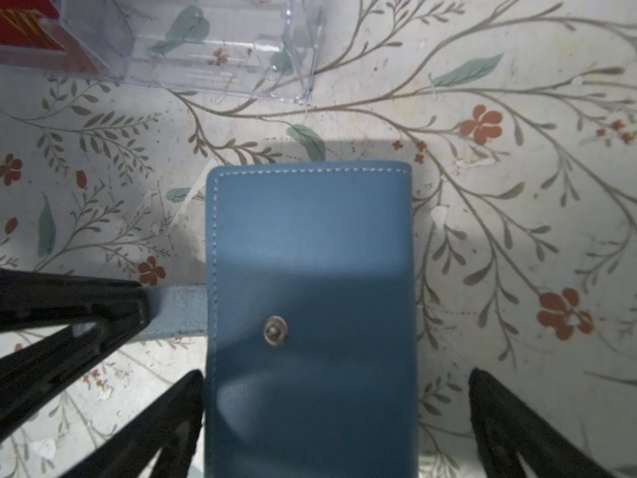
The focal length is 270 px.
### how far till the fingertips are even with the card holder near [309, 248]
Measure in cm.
The approach-axis offset between the TCP and the card holder is 1.6cm.

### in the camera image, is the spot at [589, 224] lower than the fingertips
No.

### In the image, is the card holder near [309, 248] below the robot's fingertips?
No.

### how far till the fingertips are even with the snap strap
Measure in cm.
The approach-axis offset between the TCP and the snap strap is 2.5cm.

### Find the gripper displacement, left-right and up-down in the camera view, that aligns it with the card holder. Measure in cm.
Before approaching the card holder, the arm must first move 0.9cm to the left and 4.3cm up.

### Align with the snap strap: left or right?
To line up with the snap strap, the gripper must shift left.

